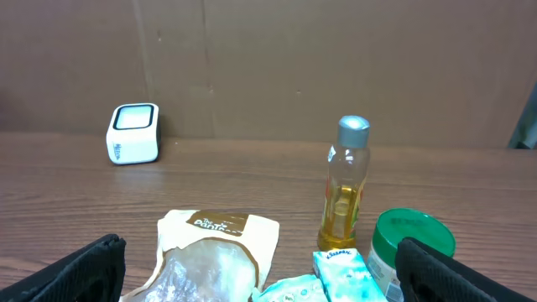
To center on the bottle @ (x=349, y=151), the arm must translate right.
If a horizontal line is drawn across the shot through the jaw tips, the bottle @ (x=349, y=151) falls above it.
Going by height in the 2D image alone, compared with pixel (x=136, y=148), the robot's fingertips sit lower.
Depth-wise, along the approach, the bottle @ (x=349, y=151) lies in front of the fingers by 18 cm.
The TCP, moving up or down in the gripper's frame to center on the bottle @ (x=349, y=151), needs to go 5 cm down.
